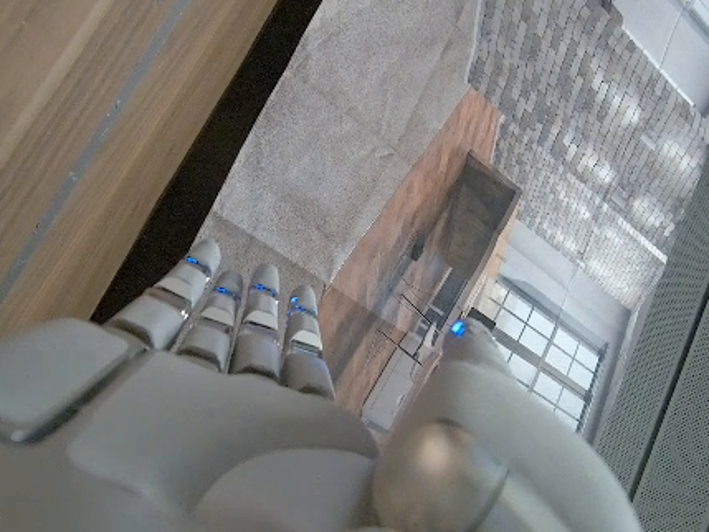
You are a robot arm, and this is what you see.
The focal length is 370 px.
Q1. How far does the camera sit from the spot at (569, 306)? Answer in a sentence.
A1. The distance between the lens and the spot at (569, 306) is 69.3cm.

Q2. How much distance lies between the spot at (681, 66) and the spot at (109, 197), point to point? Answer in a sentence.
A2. Between the spot at (681, 66) and the spot at (109, 197), the distance is 103.8cm.

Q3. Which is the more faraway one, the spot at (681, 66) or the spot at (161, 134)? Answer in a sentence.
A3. Comparing how far the spot at (681, 66) and the spot at (161, 134) are from the camera, the farther is the spot at (681, 66).

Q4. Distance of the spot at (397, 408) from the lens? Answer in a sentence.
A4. The distance from the camera to the spot at (397, 408) comes out to 57.9cm.

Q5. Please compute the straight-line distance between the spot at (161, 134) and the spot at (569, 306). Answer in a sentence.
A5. The spot at (161, 134) and the spot at (569, 306) sit about 69.9cm from each other.

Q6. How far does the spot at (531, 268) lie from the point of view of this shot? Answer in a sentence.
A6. From where the picture was taken, the spot at (531, 268) is about 66.8cm away.

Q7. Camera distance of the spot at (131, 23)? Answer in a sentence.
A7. From the lens, the spot at (131, 23) is about 25.1cm away.

